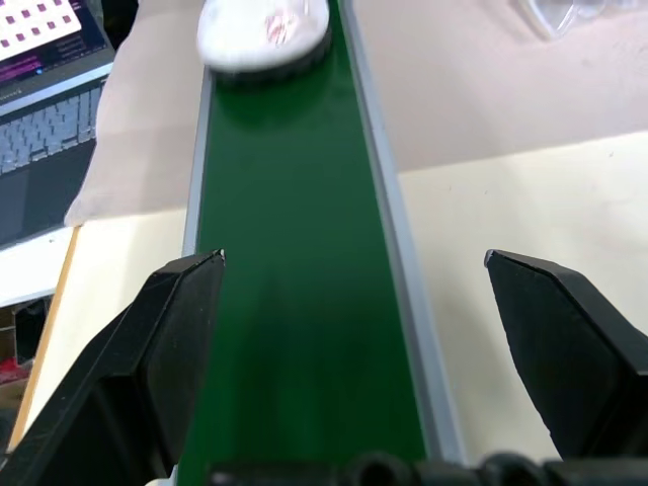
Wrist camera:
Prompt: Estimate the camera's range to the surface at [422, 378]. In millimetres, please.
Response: 102mm

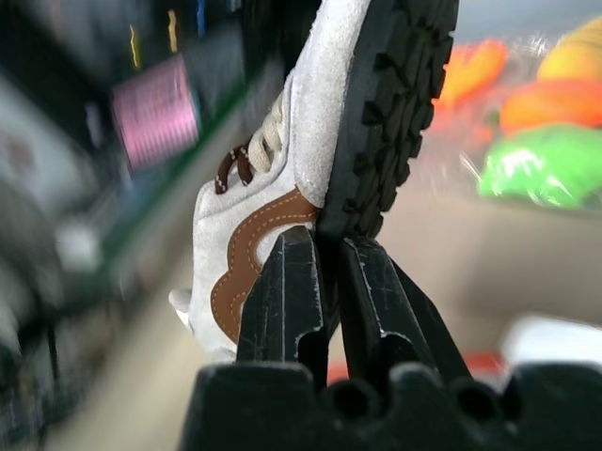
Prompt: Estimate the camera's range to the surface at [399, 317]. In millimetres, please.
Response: 67mm

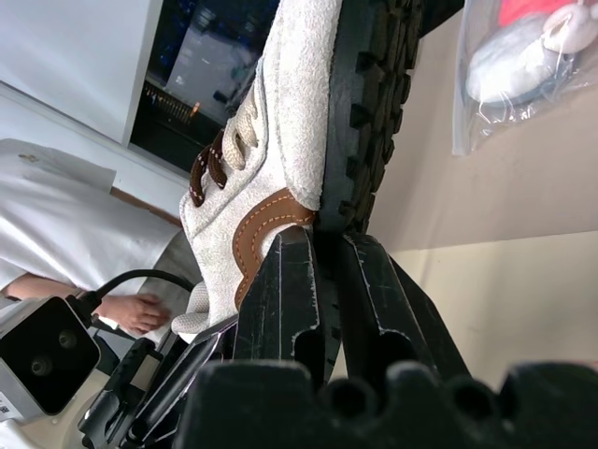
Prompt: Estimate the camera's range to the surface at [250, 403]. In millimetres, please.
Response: 49mm

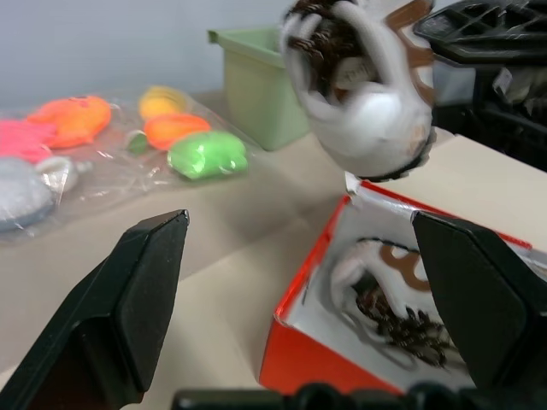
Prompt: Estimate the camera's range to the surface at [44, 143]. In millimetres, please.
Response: 381mm

